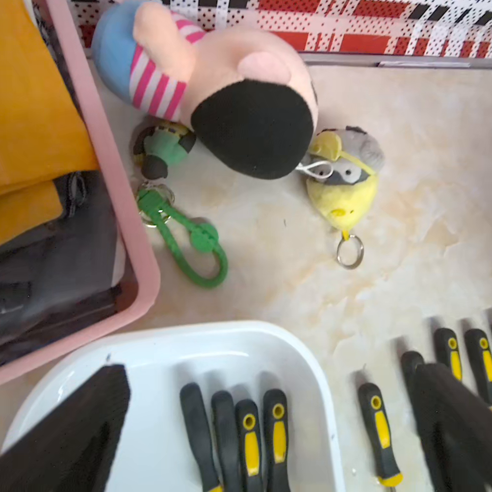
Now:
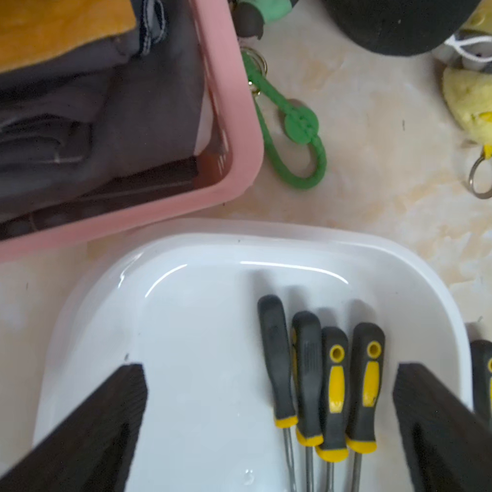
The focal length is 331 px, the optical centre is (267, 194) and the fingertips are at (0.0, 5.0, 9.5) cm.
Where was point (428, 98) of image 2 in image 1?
[300, 200]
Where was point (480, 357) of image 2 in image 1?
[365, 398]
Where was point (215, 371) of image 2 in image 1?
[148, 464]
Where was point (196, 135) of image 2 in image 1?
[113, 272]
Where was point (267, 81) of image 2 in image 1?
[174, 208]
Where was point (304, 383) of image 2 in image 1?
[224, 455]
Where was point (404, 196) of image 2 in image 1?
[292, 278]
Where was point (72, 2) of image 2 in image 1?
[15, 200]
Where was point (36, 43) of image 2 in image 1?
out of view
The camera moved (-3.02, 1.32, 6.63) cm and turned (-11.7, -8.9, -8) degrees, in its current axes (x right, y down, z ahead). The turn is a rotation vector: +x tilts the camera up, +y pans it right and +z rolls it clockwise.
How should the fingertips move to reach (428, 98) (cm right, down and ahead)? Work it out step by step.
Match in image 1: (300, 200)
Lens distortion: small
With the camera's turn undone = (300, 200) rotated by (11.7, 8.9, 8) degrees = (358, 139)
Disparity in x = 358 - 428 = -70 px
Pixels from centre = 358 - 267 = 91 px
Depth = (focal length · move right - pixels from centre · move ahead) / disparity = (331 · (-3.02) - 91 · 6.63) / (-70) = (-999.62 - 603.33) / (-70) = -1602.95 / (-70) = 22.9 cm
Right of the camera ≈ 11.1 cm
Down from the camera ≈ -6.2 cm
Offset = (right, down, depth) - fingertips = (11.1, -6.2, 22.9) - (0.0, 5.0, 9.5) = (11.1, -11.2, 13.4) cm
Would the fingertips close on that exact spot? no
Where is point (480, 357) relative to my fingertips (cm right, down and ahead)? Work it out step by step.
Match in image 1: (365, 398)
Lens distortion: small
With the camera's turn undone = (365, 398) rotated by (11.7, 8.9, 8) degrees = (387, 336)
Disparity in x = 387 - 480 = -93 px
Pixels from centre = 387 - 267 = 120 px
Depth = (focal length · move right - pixels from centre · move ahead) / disparity = (331 · (-3.02) - 120 · 6.63) / (-93) = (-999.62 - 795.6) / (-93) = -1795.22 / (-93) = 19.3 cm
Right of the camera ≈ 12.4 cm
Down from the camera ≈ 9.0 cm
Offset = (right, down, depth) - fingertips = (12.4, 9.0, 19.3) - (0.0, 5.0, 9.5) = (12.4, 4.0, 9.8) cm
Would the fingertips close on that exact spot? no
